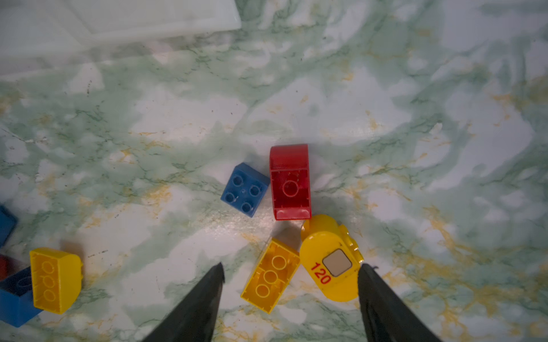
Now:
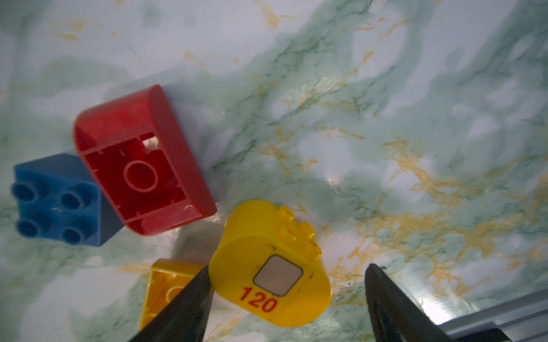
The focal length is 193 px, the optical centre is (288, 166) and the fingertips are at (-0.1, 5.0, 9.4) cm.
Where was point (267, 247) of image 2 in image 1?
[337, 242]
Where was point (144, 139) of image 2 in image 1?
[299, 171]
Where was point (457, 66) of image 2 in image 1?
[481, 174]
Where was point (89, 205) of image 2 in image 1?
[258, 195]
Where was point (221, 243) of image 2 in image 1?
[312, 233]
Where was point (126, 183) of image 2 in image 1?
[282, 189]
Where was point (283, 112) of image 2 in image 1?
[365, 172]
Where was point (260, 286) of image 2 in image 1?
[324, 265]
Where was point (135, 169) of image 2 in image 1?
[289, 184]
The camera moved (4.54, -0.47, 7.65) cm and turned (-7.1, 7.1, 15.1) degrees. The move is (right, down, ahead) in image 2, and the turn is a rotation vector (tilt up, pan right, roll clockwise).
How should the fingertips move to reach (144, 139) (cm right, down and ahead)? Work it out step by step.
Match in image 1: (299, 171)
Lens distortion: small
Corrected for the turn = (299, 171) rotated by (7.1, -7.1, -15.1) degrees = (273, 147)
Disparity in x = 273 - 144 = 129 px
Pixels from centre = 273 - 288 = -15 px
Depth = (focal length · move right - pixels from centre · move ahead) / disparity = (193 · 4.54 - (-15) · 7.65) / 129 = (876.22 - (-114.75)) / 129 = 990.97 / 129 = 7.7 cm
Right of the camera = (x - centre x) · depth / focal length = (144 - 288) · 7.7 / 193 = -5.7 cm
Down from the camera = (y - centre y) · depth / focal length = (139 - 166) · 7.7 / 193 = -1.1 cm
From the fingertips = (right, down, depth) - fingertips = (-5.7, -1.1, 7.7) - (-0.1, 5.0, 9.4) = (-5.6, -6.1, -1.7) cm
If I closed now, would that point be between the fingertips? no
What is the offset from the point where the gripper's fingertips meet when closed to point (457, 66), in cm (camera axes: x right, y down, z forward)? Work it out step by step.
Match in image 1: (481, 174)
Lens distortion: small, but non-square pixels can throw off triangulation
Depth ≈ 10.1 cm
Right of the camera ≈ 8.8 cm
Down from the camera ≈ -4.9 cm
From the fingertips = (right, down, depth) - fingertips = (8.8, -4.9, 10.1) - (-0.1, 5.0, 9.4) = (8.9, -9.9, 0.7) cm
If I closed now, would that point be between the fingertips? no
